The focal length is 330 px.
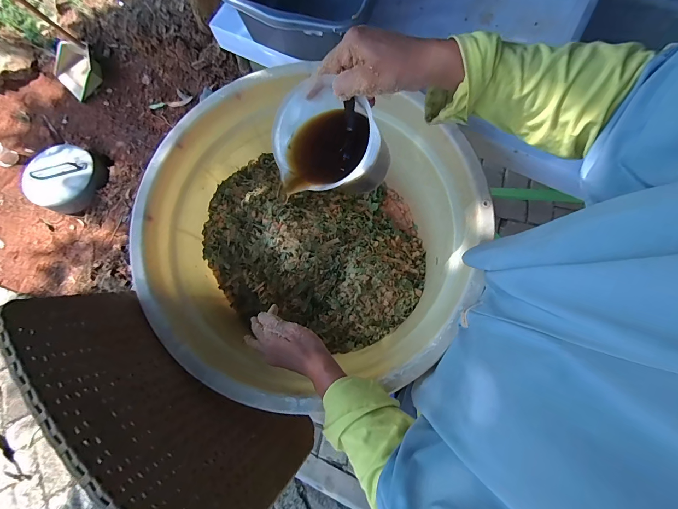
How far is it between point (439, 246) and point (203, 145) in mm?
455

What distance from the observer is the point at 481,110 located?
0.332 metres

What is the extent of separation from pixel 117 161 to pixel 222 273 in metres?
1.307

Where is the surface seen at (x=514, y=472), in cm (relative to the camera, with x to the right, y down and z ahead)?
(11.3, 14.0, 21.1)

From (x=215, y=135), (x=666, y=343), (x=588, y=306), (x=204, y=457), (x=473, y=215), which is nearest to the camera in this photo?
(x=666, y=343)

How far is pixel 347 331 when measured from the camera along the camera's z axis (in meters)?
0.637

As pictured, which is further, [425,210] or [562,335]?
[425,210]

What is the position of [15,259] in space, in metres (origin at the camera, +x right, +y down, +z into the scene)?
(-1.426, 0.020, 1.441)

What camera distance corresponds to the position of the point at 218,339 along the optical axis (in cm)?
51.8

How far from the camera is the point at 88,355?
0.375 meters

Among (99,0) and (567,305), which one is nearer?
(567,305)

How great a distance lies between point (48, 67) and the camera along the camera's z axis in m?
1.646

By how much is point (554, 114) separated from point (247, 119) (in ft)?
1.540

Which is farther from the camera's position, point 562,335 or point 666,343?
point 562,335

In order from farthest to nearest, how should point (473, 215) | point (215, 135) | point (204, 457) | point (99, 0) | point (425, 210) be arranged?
1. point (99, 0)
2. point (425, 210)
3. point (215, 135)
4. point (473, 215)
5. point (204, 457)

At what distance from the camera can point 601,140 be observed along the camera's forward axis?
1.003 ft

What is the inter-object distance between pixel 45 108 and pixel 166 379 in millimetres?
1914

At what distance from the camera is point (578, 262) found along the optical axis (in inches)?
9.41

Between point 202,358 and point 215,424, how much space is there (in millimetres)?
90

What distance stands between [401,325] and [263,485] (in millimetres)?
326

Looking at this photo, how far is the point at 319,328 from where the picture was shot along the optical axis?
630mm

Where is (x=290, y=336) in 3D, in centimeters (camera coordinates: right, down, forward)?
(-6.6, 11.0, 44.2)

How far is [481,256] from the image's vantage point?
386 millimetres
